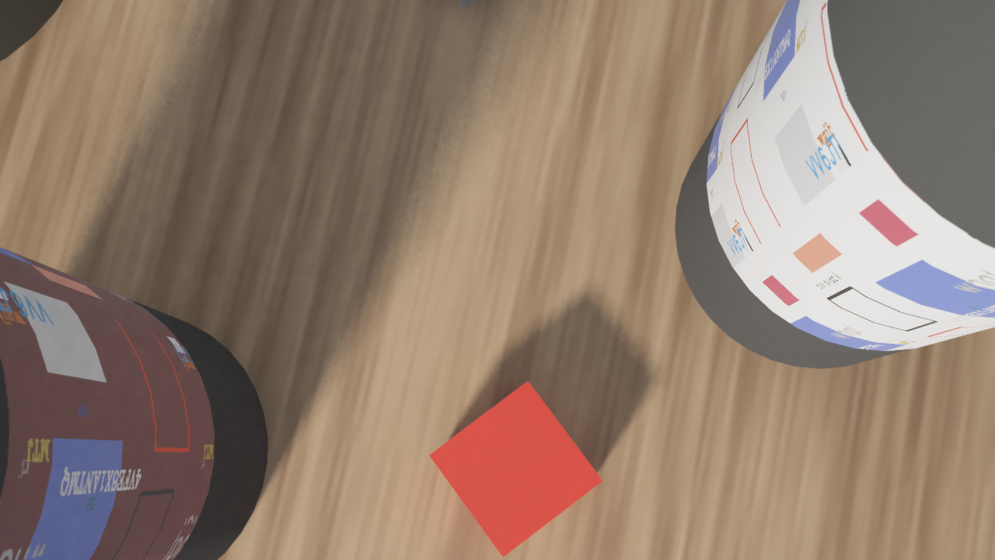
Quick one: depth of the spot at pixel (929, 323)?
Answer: 0.150 m from the camera.
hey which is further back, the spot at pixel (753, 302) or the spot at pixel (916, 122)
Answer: The spot at pixel (753, 302) is further.
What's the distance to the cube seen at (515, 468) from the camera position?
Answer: Roughly 0.199 m.
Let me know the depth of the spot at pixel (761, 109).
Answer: I'd estimate 0.147 m.
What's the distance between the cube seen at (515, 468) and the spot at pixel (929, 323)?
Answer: Around 0.081 m.
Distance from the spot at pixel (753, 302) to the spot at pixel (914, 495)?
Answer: I'd say 0.064 m.
